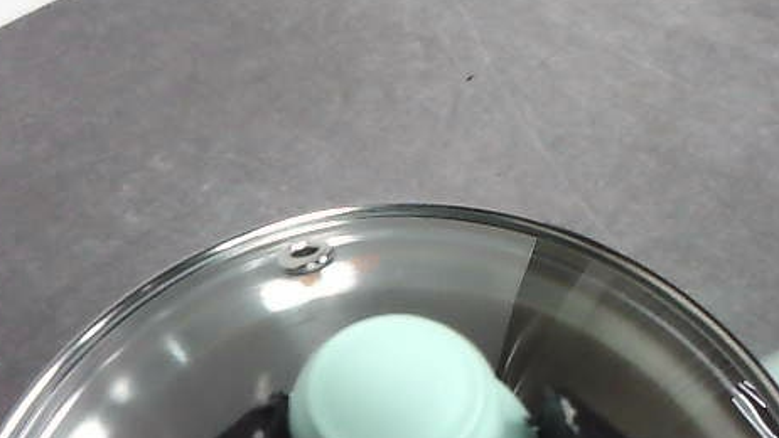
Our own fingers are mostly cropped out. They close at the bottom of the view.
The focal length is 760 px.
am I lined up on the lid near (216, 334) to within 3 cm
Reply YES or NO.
NO
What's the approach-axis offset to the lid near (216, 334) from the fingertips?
Around 47 mm to go.
